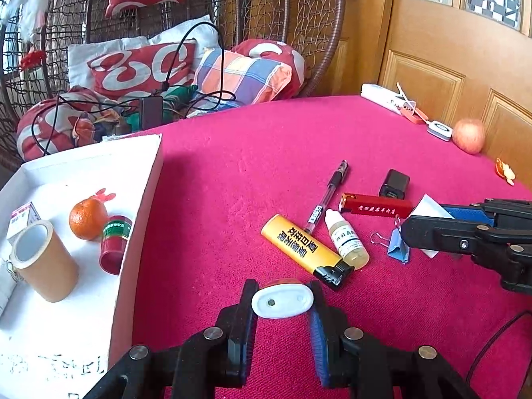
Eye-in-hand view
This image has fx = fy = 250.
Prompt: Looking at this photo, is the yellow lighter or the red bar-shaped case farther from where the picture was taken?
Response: red bar-shaped case

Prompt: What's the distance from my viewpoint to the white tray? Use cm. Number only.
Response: 17.6

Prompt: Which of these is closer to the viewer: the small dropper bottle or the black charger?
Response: small dropper bottle

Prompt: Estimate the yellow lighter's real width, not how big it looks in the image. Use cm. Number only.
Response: 2.3

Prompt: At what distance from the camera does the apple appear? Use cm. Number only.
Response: 38.6

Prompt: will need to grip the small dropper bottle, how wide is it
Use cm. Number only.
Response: 2.1

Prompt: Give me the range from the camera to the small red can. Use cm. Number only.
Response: 15.3

